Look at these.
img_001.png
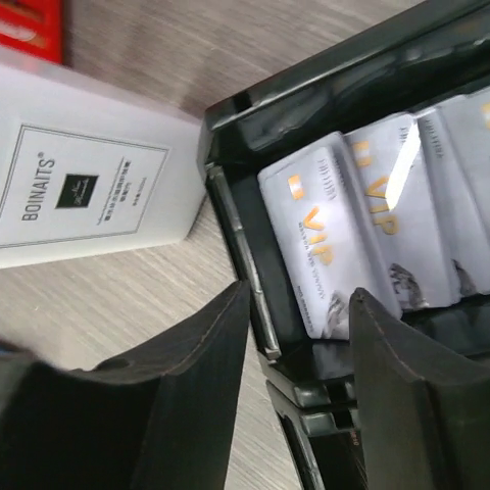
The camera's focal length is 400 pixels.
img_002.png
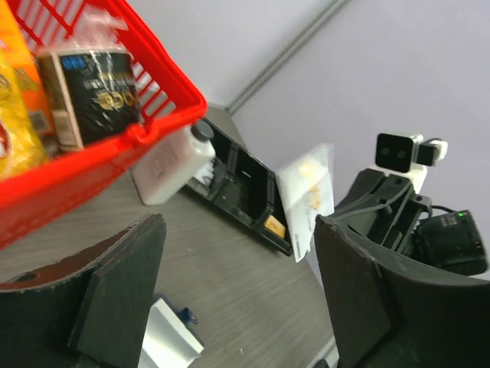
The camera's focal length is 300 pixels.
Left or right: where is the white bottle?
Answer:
left
